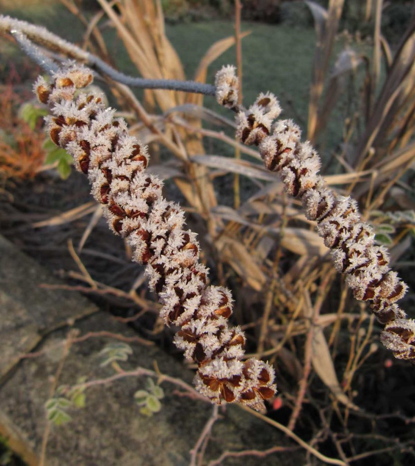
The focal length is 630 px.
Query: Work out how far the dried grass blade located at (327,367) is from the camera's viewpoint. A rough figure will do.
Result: Looks like 38 cm.
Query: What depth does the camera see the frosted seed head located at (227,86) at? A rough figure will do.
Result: Somewhere near 23 cm.
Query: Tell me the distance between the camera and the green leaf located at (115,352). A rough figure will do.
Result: Its depth is about 38 cm.
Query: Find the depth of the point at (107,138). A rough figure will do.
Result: Depth: 21 cm.
